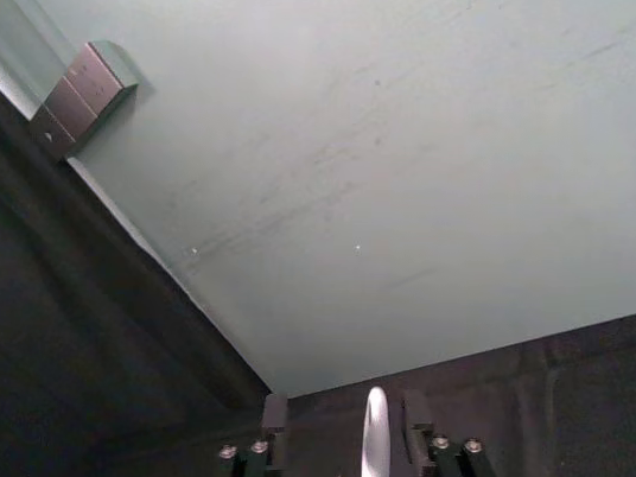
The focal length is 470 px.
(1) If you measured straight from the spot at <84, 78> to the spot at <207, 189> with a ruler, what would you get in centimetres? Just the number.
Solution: 26.3
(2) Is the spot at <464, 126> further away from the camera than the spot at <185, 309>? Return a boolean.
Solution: False
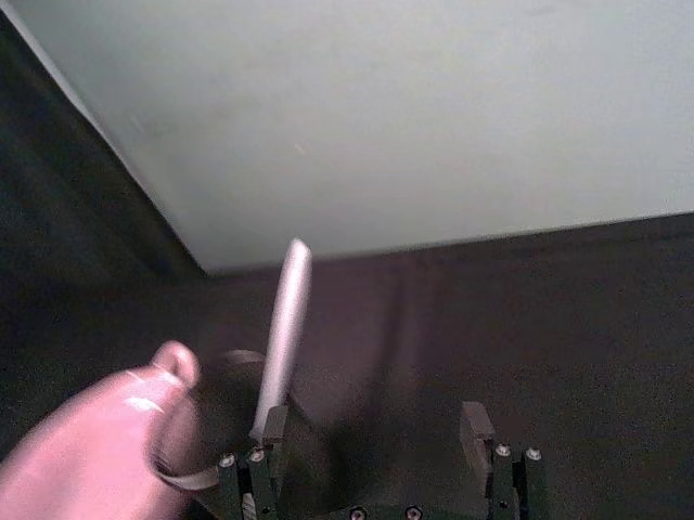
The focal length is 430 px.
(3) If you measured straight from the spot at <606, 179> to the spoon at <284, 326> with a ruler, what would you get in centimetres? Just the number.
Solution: 64.9
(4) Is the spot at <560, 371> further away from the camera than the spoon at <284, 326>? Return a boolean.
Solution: True
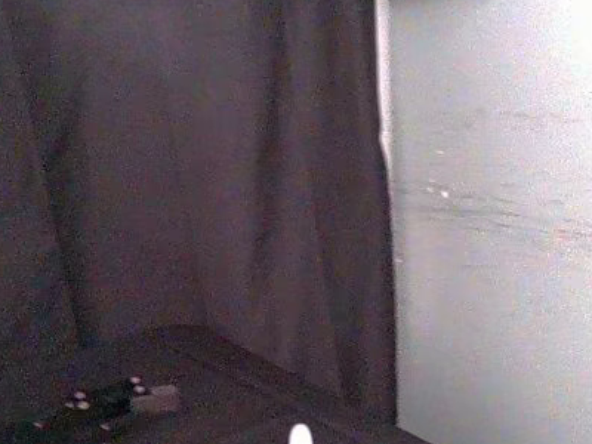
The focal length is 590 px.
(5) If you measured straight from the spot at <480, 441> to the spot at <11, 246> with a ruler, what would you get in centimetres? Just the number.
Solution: 70.5
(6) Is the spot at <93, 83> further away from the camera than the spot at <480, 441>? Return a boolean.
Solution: False
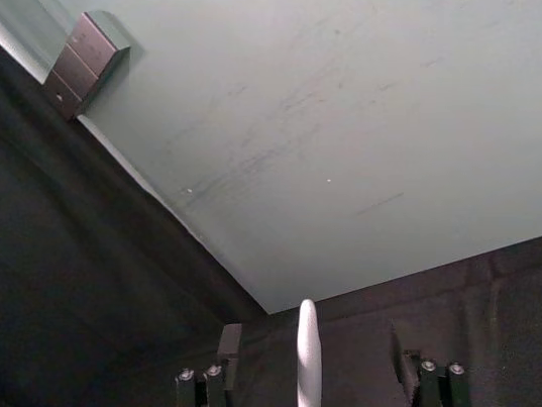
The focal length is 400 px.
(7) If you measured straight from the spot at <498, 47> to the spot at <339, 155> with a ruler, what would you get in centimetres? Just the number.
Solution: 30.0
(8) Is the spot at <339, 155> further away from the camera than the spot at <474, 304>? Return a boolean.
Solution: True
